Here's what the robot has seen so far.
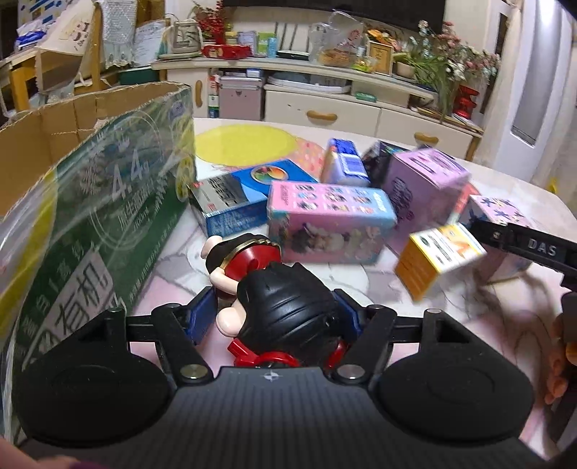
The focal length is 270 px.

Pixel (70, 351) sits 5.4cm from the camera.
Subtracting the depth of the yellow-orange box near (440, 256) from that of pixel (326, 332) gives -4.9cm.
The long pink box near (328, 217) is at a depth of 16.5cm.
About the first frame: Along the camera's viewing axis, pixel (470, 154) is 103.9cm out.
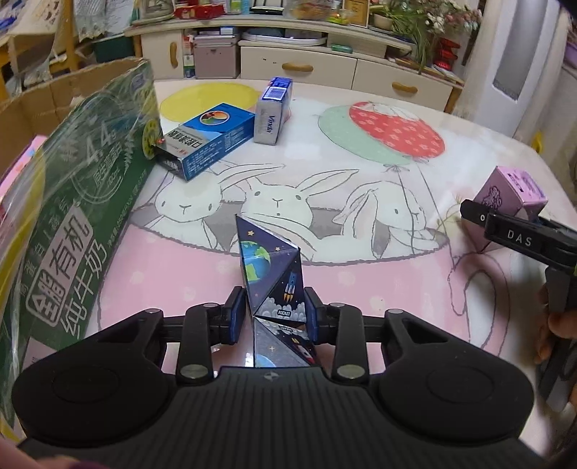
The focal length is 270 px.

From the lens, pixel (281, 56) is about 102.9cm away.
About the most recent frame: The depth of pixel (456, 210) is 19.5cm.
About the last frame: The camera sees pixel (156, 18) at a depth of 89.3cm.
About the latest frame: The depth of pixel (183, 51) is 102.1cm.
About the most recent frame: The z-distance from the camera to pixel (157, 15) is 88.8cm.
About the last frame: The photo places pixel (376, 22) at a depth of 90.1cm.
